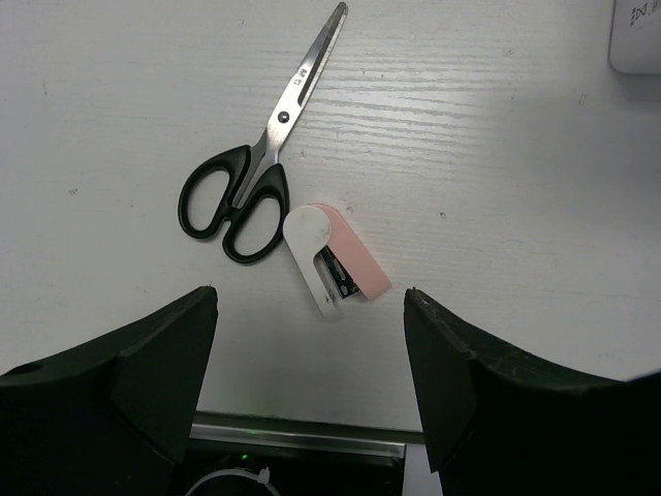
**Question:** Please give distance of the point at x=405, y=193 from the pink-and-white stapler at x=333, y=260.
**Answer:** 2.3 inches.

**Question:** Estimate the camera's range to the pink-and-white stapler at x=333, y=260.
**Answer:** 8.7 inches.

**Question:** Straight-line distance, the white bin at x=635, y=36 to the table at x=310, y=429?
**Answer:** 10.9 inches.

